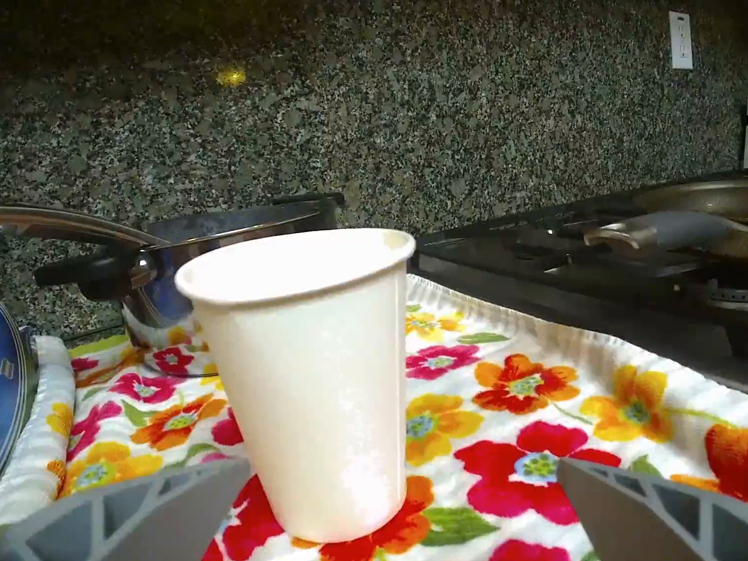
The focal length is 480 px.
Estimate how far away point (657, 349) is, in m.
0.28
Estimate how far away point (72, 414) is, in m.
0.31
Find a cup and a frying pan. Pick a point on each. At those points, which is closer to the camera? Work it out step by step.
Cup: pixel (303, 314), depth ≈ 13.7 cm
Frying pan: pixel (740, 225), depth ≈ 29.1 cm
Comparison: 13.7 < 29.1
Closer: cup
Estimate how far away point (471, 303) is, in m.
0.40
